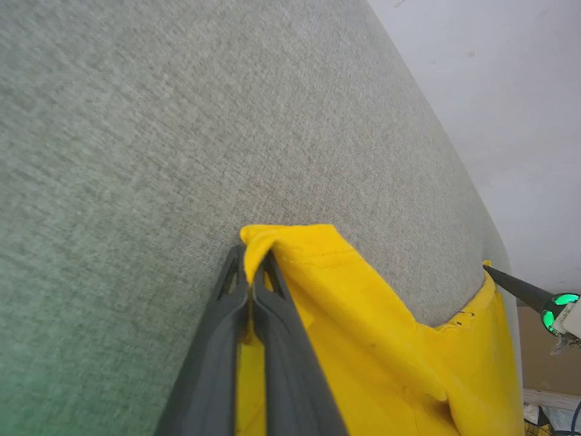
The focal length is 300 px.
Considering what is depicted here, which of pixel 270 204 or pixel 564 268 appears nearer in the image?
pixel 270 204

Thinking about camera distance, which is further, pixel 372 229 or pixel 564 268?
pixel 564 268

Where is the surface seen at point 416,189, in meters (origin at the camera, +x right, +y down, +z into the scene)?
(0.101, -0.023, 0.251)

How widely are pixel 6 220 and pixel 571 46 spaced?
61.9 centimetres

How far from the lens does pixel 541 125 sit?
0.53m

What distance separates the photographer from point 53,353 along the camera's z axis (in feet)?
0.23

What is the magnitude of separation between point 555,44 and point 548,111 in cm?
12.2

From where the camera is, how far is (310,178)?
149 mm

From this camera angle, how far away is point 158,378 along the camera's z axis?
0.09m

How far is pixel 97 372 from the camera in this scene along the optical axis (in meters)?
0.08

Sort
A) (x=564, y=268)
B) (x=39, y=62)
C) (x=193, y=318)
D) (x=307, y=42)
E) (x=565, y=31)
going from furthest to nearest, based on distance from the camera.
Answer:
(x=564, y=268) > (x=565, y=31) > (x=307, y=42) > (x=193, y=318) > (x=39, y=62)

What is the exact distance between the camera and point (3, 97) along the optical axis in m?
0.07

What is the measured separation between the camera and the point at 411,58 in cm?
48.6

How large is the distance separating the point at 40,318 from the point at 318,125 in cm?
14.0

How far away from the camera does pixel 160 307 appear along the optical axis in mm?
91

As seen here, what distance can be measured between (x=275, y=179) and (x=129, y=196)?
0.06 m

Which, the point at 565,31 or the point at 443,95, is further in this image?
the point at 443,95

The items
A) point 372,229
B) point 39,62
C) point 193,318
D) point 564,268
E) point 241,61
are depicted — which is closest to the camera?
point 39,62

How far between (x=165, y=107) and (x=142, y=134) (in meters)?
0.01

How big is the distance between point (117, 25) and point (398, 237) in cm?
20.1

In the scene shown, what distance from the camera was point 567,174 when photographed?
604 millimetres

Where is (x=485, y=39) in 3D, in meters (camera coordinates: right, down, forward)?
(0.280, -0.256, 0.435)

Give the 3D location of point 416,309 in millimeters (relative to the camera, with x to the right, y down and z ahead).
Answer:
(91, 66, 227)
